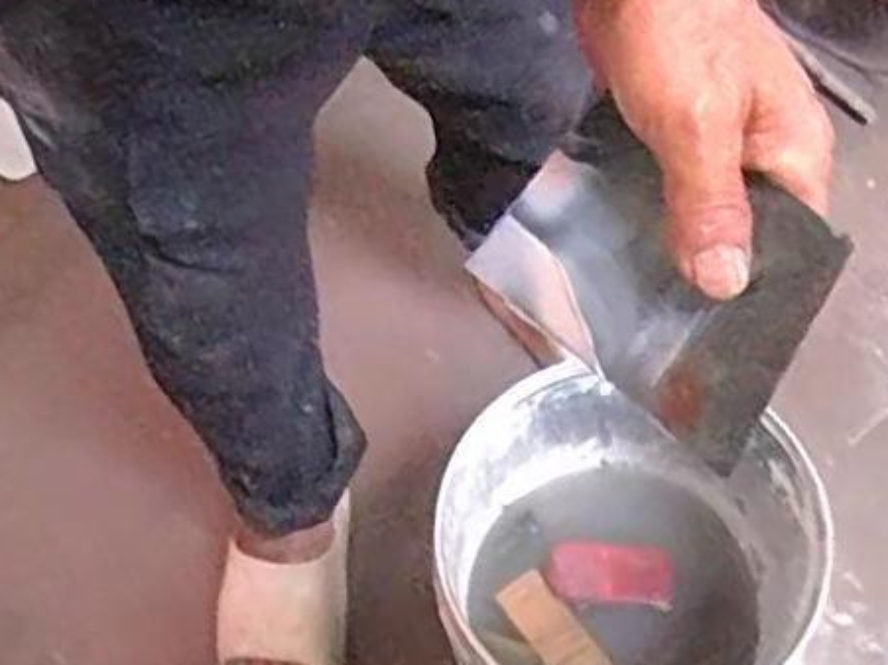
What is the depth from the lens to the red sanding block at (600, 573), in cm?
102.5
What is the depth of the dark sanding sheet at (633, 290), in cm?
38.8
